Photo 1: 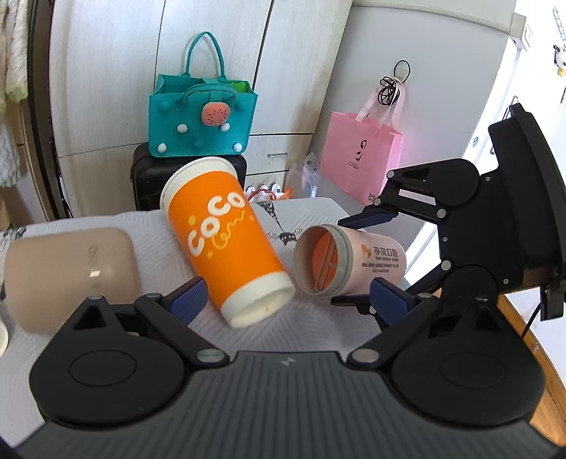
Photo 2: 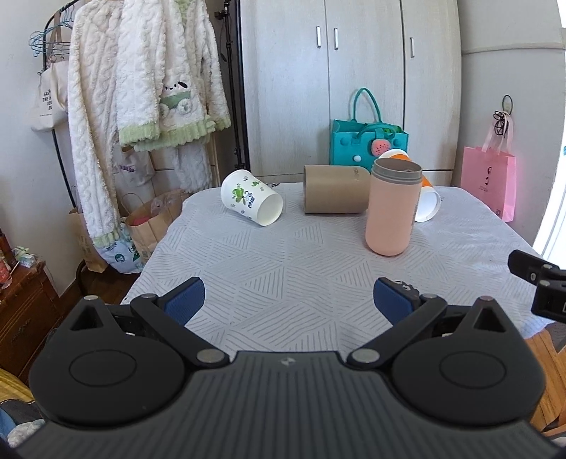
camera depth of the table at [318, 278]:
0.286m.
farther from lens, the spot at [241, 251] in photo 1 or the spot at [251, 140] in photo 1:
The spot at [251, 140] in photo 1.
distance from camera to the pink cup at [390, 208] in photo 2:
0.282m.
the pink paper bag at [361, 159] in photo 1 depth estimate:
0.851m.
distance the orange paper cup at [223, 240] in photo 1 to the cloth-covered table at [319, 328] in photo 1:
0.116m.
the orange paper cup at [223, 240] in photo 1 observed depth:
0.190m.
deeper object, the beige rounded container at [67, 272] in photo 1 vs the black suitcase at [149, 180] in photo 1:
The black suitcase.
